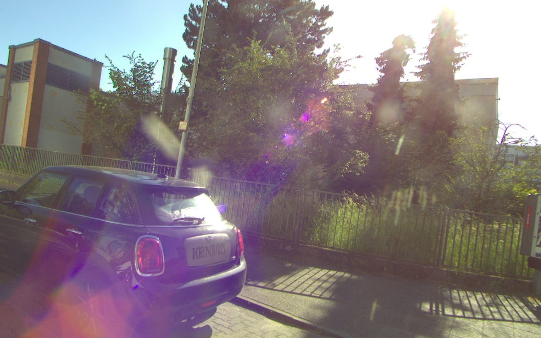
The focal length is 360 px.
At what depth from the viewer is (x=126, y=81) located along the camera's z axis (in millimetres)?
13464

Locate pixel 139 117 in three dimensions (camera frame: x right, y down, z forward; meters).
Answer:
(-5.25, -1.97, 14.01)

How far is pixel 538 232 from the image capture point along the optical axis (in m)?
6.32

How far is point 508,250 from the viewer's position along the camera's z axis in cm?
746

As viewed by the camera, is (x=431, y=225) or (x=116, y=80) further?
(x=116, y=80)

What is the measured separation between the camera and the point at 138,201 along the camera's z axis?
3092mm

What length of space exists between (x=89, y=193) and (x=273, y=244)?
416 cm

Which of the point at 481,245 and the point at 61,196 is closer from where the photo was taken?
the point at 61,196

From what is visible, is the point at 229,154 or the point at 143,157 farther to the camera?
the point at 143,157

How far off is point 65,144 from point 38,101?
2.32 metres

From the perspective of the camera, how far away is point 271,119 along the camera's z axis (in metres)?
10.6

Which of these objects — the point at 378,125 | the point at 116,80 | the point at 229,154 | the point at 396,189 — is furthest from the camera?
the point at 378,125

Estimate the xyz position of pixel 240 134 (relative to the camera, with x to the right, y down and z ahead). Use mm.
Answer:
(-866, -965, 10360)

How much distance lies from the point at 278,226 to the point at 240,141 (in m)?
3.75

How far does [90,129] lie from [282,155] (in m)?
9.64

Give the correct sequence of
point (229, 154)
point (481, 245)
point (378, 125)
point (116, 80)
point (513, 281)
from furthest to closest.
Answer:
point (378, 125) > point (116, 80) > point (229, 154) > point (481, 245) > point (513, 281)

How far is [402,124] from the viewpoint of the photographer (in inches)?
792

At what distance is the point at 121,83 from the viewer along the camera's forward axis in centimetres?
1343

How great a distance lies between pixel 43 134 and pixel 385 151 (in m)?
15.8

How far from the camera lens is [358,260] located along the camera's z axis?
6.69 m

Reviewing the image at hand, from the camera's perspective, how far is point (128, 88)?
615 inches

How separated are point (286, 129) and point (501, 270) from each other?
6718 mm

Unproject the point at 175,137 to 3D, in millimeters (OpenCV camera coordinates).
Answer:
(-4208, -1346, 15572)
